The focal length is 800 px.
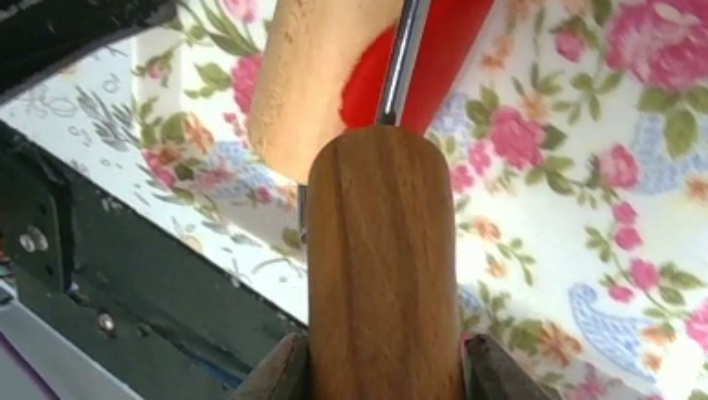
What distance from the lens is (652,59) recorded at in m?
0.192

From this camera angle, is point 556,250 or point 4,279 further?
point 4,279

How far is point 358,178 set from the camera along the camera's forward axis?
144mm

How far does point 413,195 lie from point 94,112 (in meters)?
0.244

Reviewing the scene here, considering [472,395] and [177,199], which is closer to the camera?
[472,395]

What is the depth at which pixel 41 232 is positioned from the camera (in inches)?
15.98

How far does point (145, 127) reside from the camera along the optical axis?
0.303m

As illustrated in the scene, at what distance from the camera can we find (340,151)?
0.493 feet

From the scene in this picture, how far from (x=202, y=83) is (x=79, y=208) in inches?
5.22

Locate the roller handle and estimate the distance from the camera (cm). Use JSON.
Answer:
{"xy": [384, 263], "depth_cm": 13.1}

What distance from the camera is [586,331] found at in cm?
23.7

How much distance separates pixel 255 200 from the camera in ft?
0.984

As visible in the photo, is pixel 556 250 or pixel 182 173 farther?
pixel 182 173

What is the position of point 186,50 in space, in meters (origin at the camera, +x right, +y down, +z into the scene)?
(-0.059, -0.053, 0.290)

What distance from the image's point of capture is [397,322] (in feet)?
0.404

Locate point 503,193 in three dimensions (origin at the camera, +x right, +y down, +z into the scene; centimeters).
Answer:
(4.5, -0.2, 23.4)

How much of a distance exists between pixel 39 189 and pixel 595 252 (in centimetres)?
27.5

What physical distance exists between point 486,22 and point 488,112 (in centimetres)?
2.5
